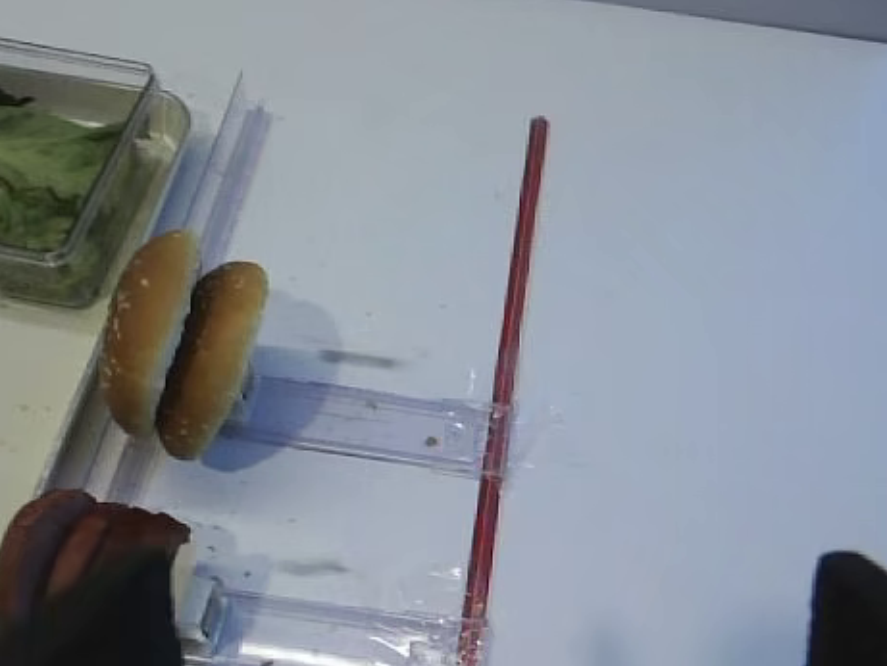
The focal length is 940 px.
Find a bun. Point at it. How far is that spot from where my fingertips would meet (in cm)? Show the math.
Where the fingertips would meet: at (492, 621), depth ≈ 11.9 cm
Bun: at (229, 295), depth ≈ 39.8 cm
Ahead = object depth − fingertip depth = 39.8 − 11.9 = 27.9 cm
Right of the fingertips ≈ -11.1 cm
Down from the fingertips ≈ -6.1 cm
Straight-line distance = √(ahead² + right² + down²) = √(27.9² + (-11.1)² + (-6.1)²) = 30.6 cm
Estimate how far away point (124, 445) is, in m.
0.446
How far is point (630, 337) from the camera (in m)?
0.506
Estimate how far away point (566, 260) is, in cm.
53.0
